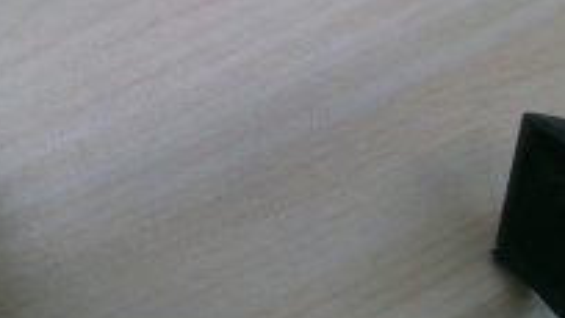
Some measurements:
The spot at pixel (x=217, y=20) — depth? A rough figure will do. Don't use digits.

twelve centimetres

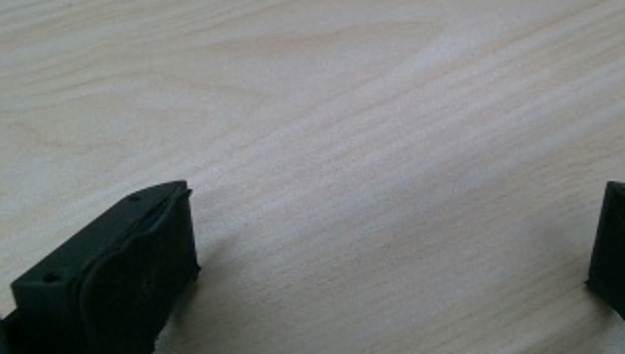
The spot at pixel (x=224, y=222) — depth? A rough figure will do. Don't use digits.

eleven centimetres

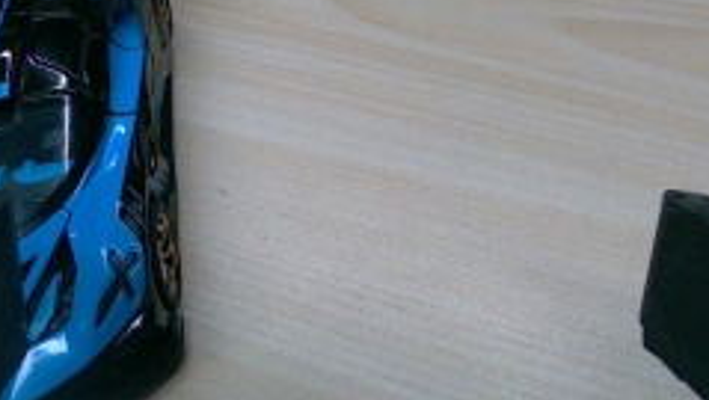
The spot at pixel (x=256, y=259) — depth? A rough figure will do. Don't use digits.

fourteen centimetres

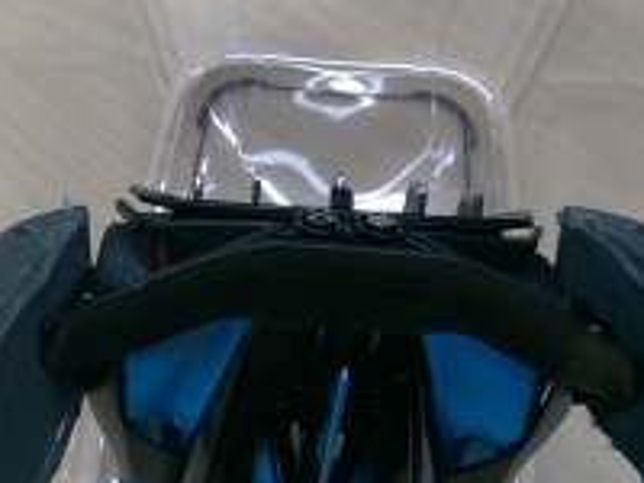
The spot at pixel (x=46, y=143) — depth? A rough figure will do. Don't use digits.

twenty-six centimetres

